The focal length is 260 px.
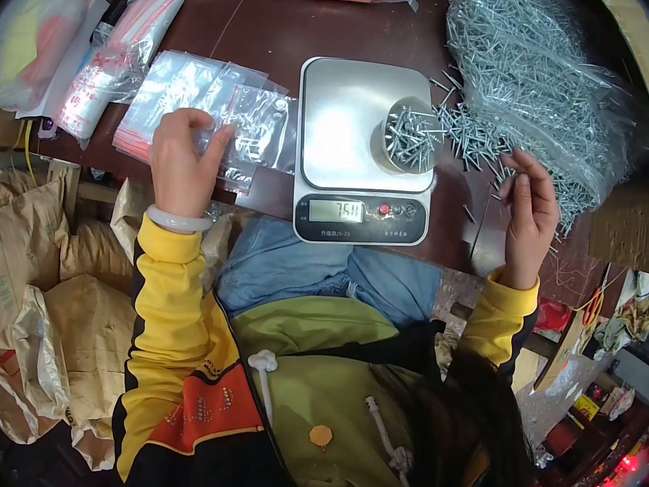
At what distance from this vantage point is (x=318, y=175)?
0.244 meters

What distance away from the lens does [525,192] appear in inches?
7.64

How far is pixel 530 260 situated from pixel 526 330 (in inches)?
4.04

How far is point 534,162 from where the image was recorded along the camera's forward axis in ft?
0.585

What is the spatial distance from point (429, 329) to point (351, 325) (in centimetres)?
15.7

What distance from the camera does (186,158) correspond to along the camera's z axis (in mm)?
196

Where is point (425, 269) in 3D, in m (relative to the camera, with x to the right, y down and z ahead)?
(0.145, 0.038, 0.352)

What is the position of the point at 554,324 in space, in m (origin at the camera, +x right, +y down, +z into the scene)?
(0.818, 0.291, 0.614)

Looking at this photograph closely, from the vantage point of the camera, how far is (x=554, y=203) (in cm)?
17.6

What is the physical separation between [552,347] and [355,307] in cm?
72.4

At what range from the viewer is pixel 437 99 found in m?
0.268

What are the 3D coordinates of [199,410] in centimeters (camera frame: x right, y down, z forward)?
(-10.0, 13.4, 15.9)

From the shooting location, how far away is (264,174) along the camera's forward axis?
27.4 cm

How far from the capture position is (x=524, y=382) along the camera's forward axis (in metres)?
1.213

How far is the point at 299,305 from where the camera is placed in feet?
1.012

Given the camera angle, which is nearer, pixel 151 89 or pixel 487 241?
pixel 151 89

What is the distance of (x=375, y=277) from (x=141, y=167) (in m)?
0.361

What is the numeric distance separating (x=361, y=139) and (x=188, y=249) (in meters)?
0.198

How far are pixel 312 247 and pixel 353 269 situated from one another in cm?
8.9
